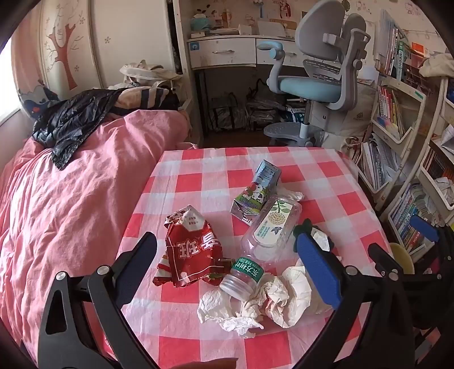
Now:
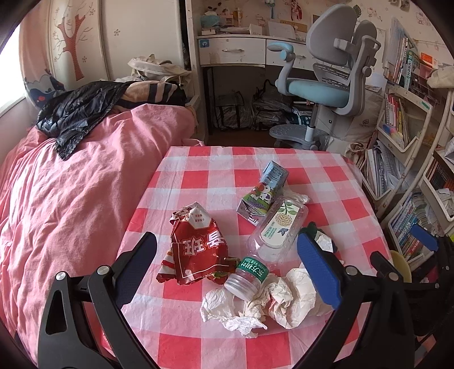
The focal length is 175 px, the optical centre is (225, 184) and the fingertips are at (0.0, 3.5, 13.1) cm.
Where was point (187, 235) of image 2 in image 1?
[182, 238]
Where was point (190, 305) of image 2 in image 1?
[188, 307]
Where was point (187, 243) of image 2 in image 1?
[182, 246]
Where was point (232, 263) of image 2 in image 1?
[227, 264]
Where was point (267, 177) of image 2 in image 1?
[259, 176]
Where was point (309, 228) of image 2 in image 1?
[305, 225]
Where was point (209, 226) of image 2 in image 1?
[203, 228]
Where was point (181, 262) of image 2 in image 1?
[176, 265]
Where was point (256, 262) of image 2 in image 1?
[250, 262]
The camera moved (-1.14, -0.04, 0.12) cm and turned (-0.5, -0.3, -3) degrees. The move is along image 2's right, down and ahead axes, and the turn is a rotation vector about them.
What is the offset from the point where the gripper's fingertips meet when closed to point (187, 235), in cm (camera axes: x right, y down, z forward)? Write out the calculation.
Same point in image 1: (182, 238)
Lens distortion: small
With the camera's turn undone = (182, 238) rotated by (0.5, 0.3, 3) degrees = (180, 234)
Disparity in x = 180 - 187 = -7 px, too small to triangulate
Depth: about 23.9 cm
Right of the camera: about -5.4 cm
Down from the camera: about 7.2 cm
From the fingertips = (right, down, depth) - fingertips = (-5.4, 7.2, 23.9) - (0.0, 3.5, 13.1) = (-5.4, 3.7, 10.8) cm
Is that point where the fingertips would close? no
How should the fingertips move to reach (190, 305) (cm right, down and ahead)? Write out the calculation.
Same point in image 1: (188, 307)
Lens distortion: too large to triangulate
Depth: about 19.5 cm
Right of the camera: about -4.8 cm
Down from the camera: about 16.6 cm
From the fingertips = (right, down, depth) - fingertips = (-4.8, 16.6, 19.5) - (0.0, 3.5, 13.1) = (-4.8, 13.1, 6.4) cm
Is that point where the fingertips would close? no
